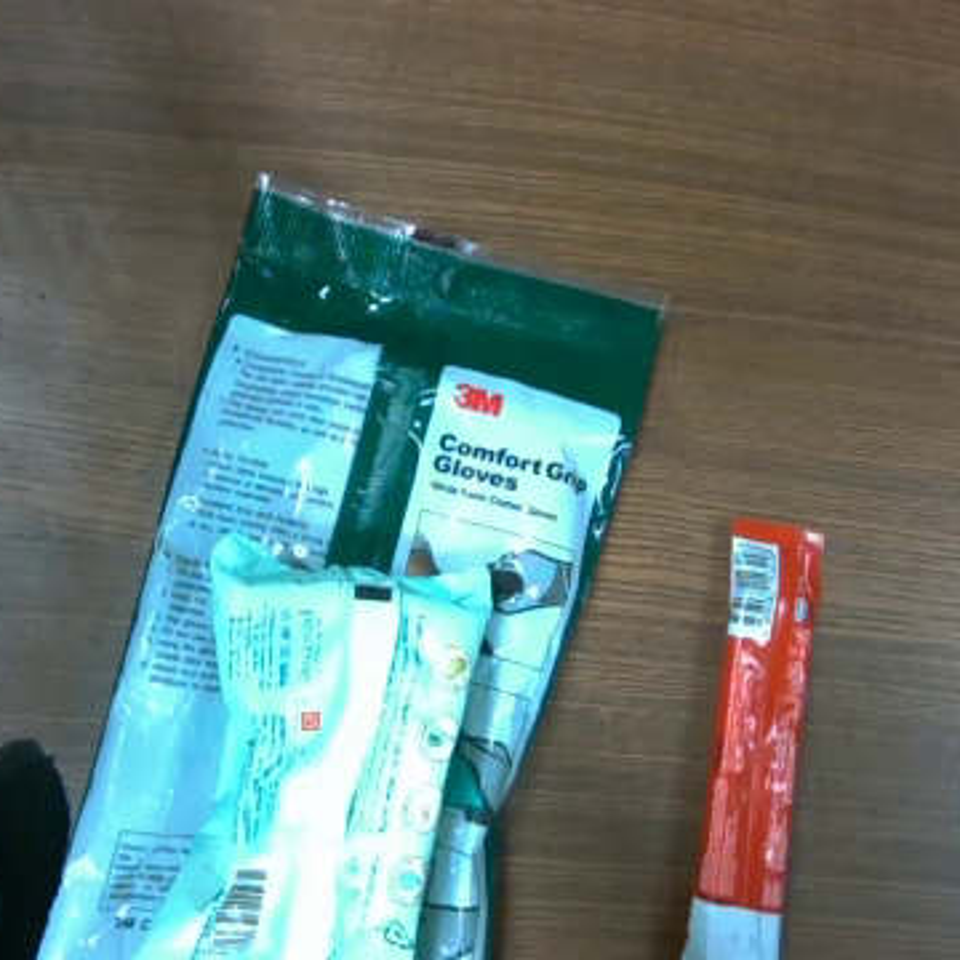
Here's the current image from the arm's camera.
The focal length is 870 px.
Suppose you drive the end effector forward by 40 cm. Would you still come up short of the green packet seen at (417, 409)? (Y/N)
N.
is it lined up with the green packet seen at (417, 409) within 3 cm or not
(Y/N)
N.
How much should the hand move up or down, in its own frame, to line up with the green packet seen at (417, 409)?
Down 2.7 cm.
